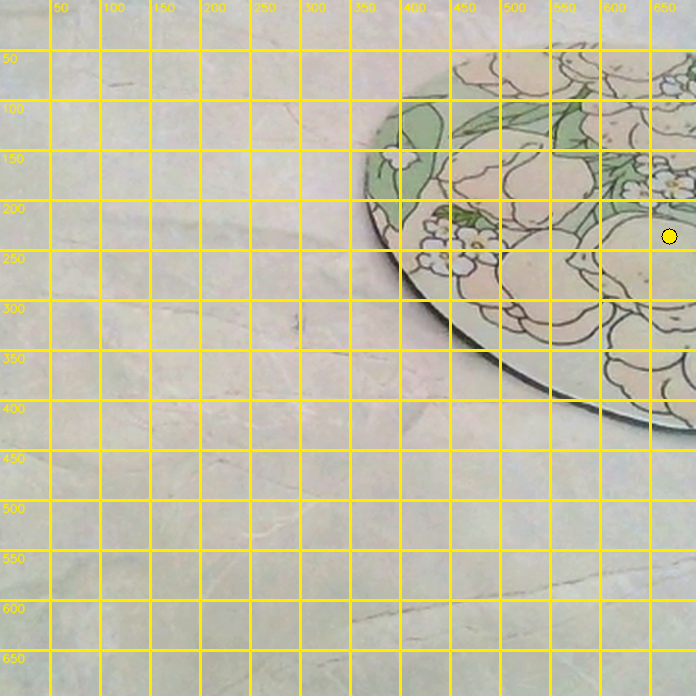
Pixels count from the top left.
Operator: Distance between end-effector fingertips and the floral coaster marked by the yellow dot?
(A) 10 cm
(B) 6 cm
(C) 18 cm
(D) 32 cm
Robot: (C) 18 cm
